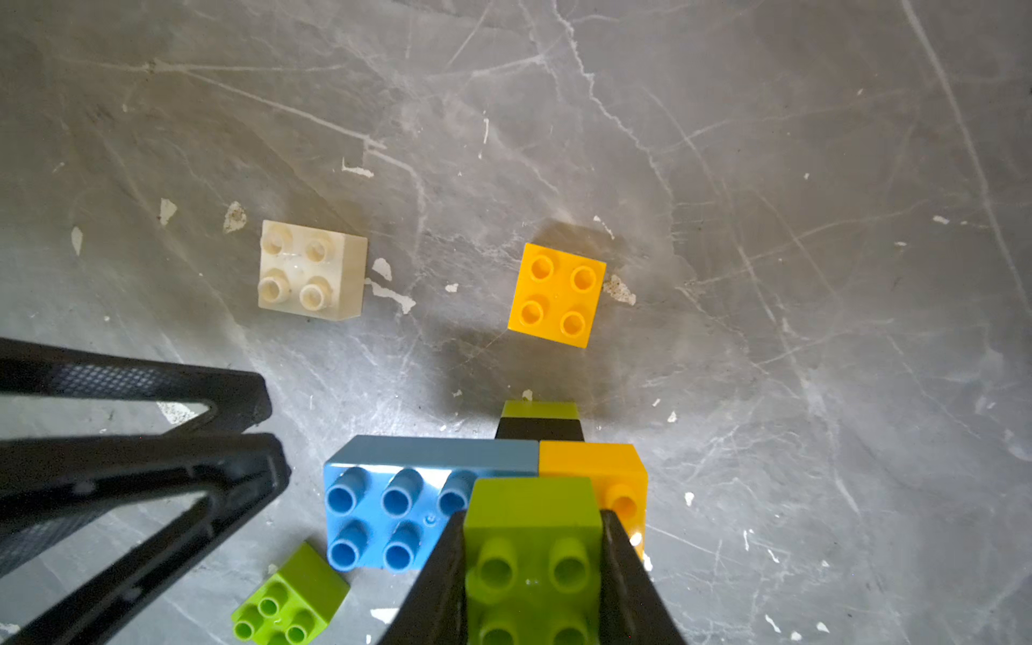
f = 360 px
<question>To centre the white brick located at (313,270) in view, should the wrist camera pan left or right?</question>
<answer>left</answer>
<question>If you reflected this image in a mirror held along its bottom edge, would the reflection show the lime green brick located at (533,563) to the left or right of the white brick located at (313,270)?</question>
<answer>right</answer>
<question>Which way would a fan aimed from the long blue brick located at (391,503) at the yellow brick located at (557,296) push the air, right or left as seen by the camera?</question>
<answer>right</answer>
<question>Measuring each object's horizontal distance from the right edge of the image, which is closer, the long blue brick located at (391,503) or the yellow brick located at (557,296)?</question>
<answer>the yellow brick</answer>
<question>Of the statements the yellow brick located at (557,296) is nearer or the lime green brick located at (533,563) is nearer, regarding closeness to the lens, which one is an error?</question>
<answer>the yellow brick is nearer</answer>
